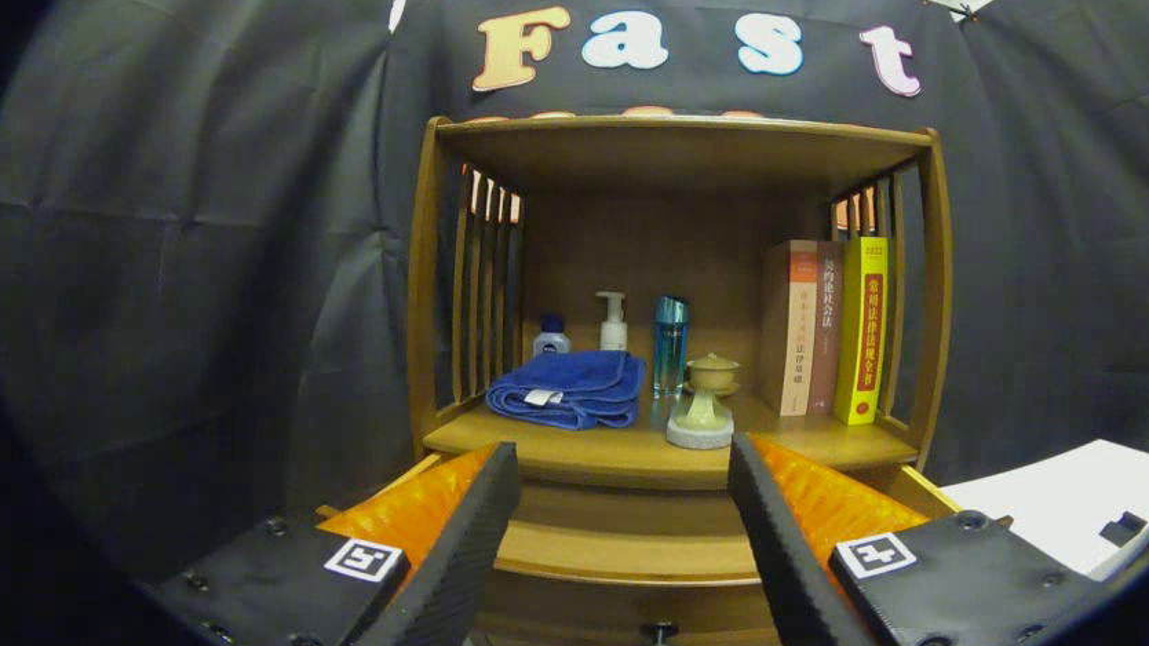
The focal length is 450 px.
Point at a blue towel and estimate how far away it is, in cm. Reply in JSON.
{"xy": [597, 378], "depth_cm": 57.9}
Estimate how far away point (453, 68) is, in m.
1.246
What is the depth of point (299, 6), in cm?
76.8
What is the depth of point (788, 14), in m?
1.175
